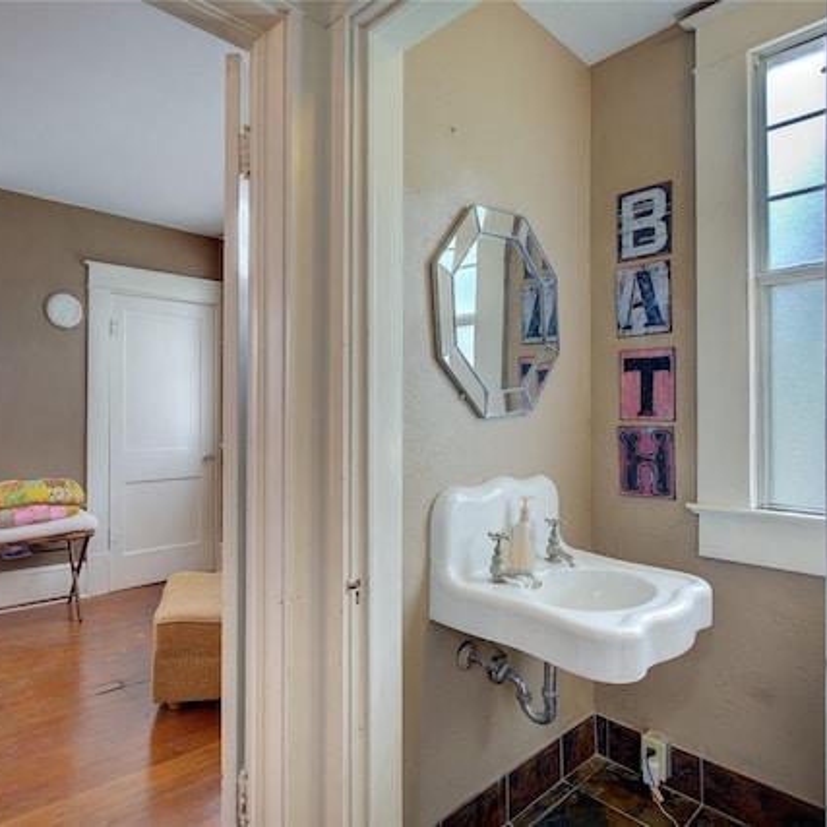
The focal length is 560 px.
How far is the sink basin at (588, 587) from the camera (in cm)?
148.8
